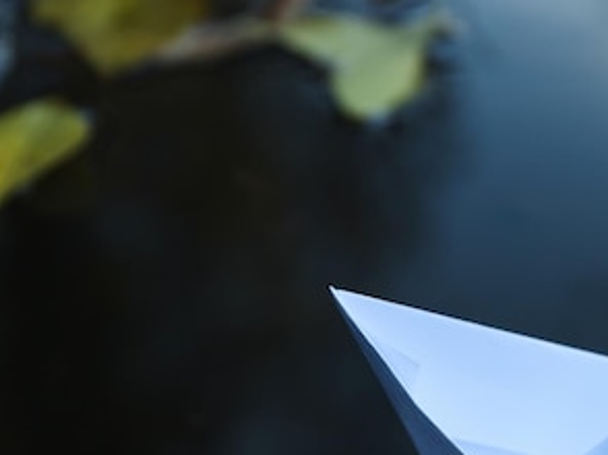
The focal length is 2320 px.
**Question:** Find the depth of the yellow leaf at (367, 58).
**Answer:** 62.7 cm, roughly.

